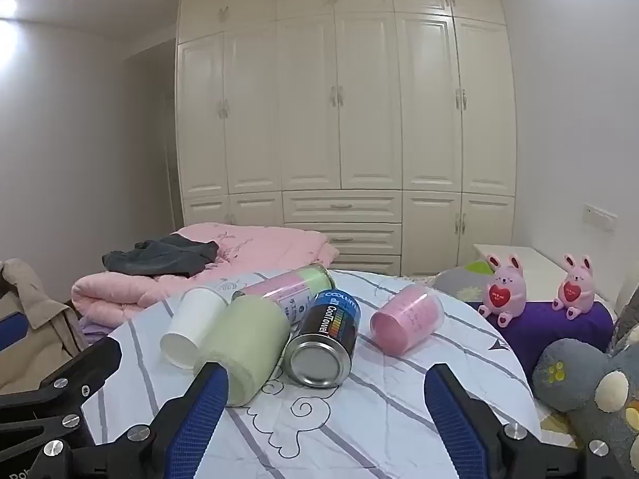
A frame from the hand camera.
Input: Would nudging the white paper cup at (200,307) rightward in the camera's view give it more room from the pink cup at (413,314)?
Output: no
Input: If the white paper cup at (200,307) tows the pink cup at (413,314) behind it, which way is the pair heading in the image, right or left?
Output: left
